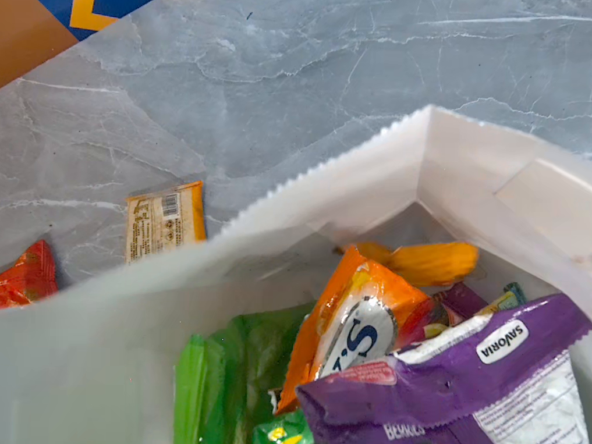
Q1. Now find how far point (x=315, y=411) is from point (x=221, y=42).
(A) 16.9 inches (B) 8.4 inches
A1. (A)

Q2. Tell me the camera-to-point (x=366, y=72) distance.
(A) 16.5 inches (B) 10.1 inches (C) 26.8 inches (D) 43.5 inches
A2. (A)

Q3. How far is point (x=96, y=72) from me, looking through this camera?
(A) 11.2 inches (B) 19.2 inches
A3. (B)

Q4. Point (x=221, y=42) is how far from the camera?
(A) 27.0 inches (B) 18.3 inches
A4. (B)

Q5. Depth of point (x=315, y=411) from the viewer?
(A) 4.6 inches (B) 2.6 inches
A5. (A)

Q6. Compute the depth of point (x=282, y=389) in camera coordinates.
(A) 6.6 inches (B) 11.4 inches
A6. (A)

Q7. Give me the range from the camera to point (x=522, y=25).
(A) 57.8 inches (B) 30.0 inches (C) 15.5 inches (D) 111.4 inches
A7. (C)

